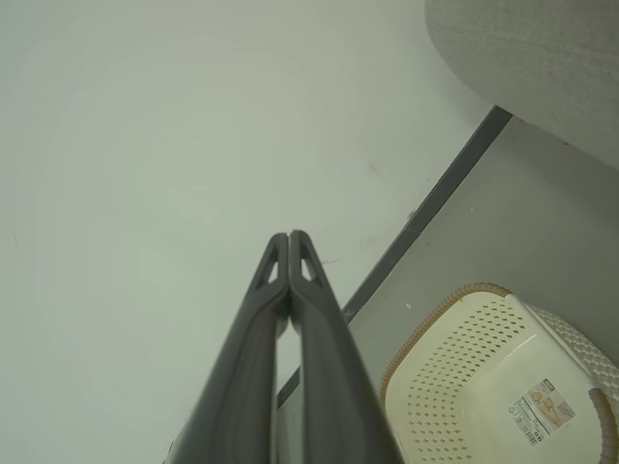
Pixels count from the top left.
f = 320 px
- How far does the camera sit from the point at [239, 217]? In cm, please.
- 62.5 cm.
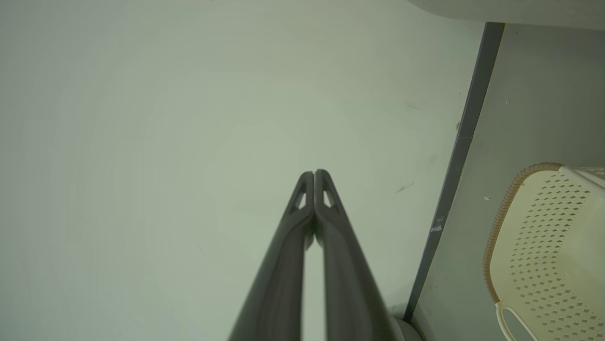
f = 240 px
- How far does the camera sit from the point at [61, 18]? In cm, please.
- 37.8 cm.
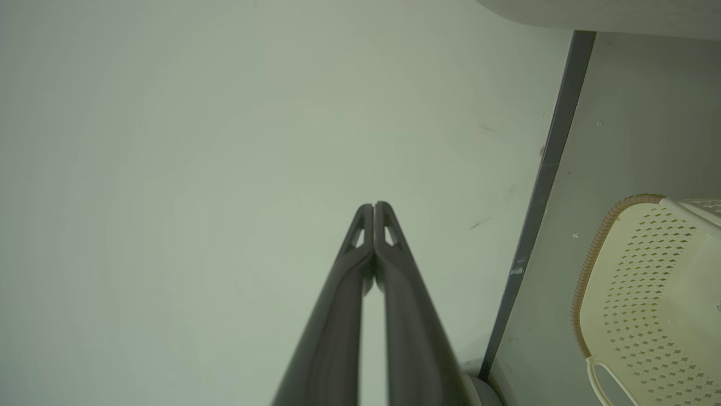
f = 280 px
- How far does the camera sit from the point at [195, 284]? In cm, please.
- 70.0 cm.
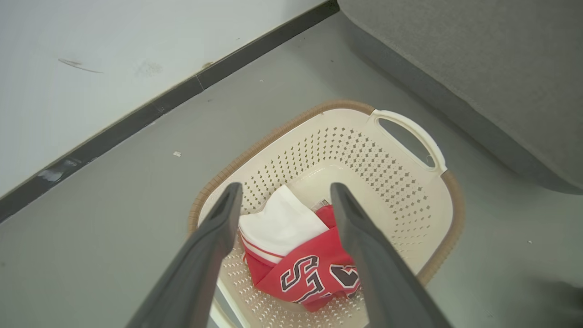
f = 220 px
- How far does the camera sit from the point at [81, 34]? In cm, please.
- 29.7 cm.
